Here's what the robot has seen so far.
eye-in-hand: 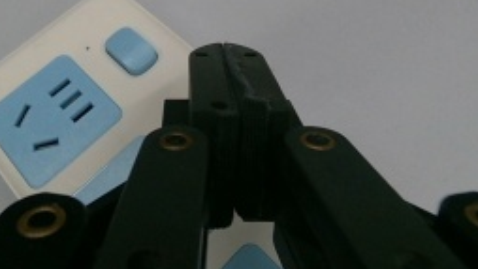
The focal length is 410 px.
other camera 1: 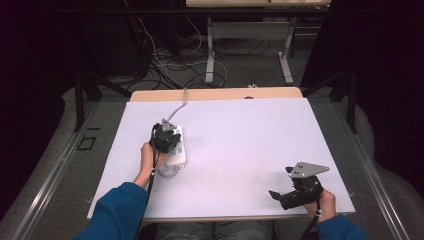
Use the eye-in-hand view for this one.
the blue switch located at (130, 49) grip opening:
1.2 centimeters.
